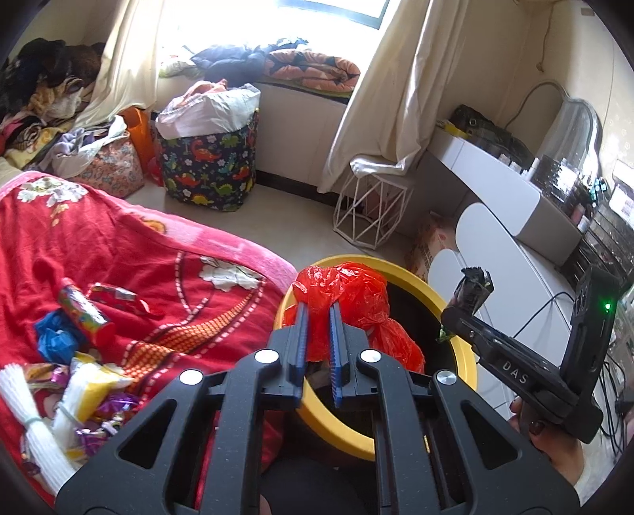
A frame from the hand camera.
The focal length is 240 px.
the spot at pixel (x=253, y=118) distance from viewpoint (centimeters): 100.5
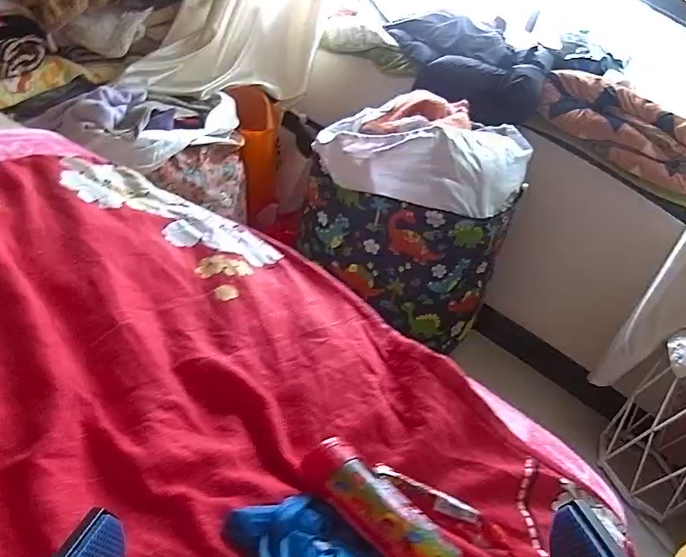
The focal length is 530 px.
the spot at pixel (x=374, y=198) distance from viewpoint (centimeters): 115.4
